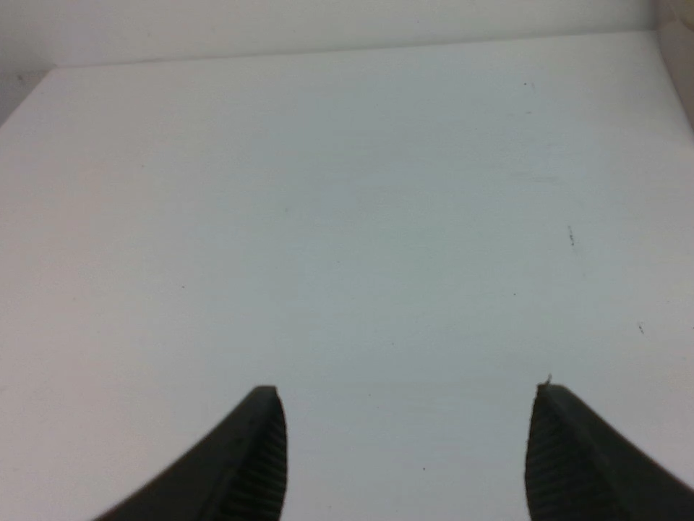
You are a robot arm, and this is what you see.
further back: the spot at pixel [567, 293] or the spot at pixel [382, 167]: The spot at pixel [382, 167].
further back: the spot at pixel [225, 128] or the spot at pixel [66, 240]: The spot at pixel [225, 128].
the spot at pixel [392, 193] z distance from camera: 40 cm.
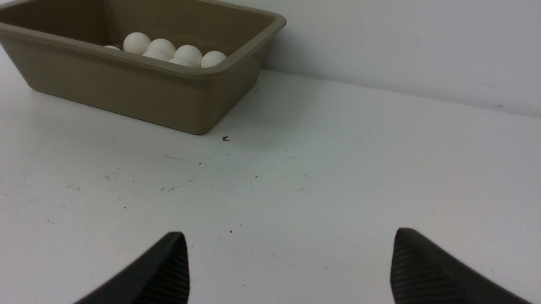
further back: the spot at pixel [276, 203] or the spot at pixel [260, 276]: The spot at pixel [276, 203].
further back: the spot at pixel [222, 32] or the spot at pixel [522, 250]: The spot at pixel [222, 32].
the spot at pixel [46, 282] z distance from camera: 27 cm.
